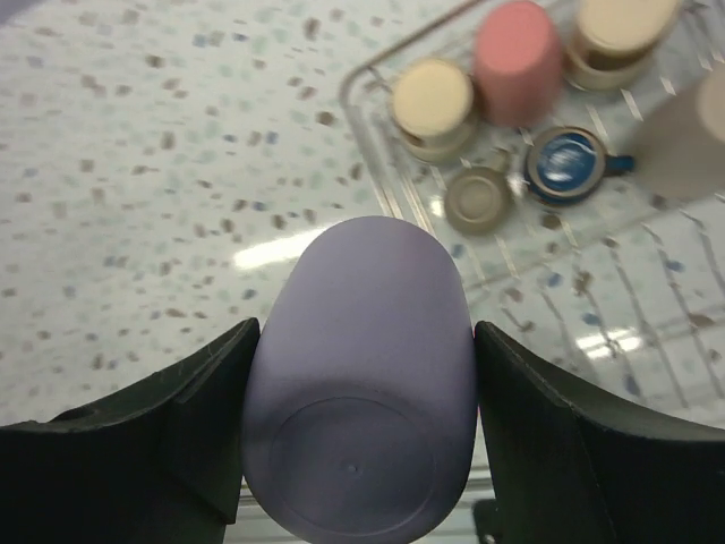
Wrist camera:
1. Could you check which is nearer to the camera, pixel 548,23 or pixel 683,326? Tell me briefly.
Pixel 548,23, by the look of it.
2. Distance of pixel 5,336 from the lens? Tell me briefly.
I'd estimate 68.0 cm.
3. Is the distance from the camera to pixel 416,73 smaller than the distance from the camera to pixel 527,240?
Yes
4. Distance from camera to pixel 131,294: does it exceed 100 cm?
No
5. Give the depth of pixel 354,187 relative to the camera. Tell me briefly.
Maybe 49.7 cm.
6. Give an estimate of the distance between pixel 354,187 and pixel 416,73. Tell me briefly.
Straight line: 16.4 cm.
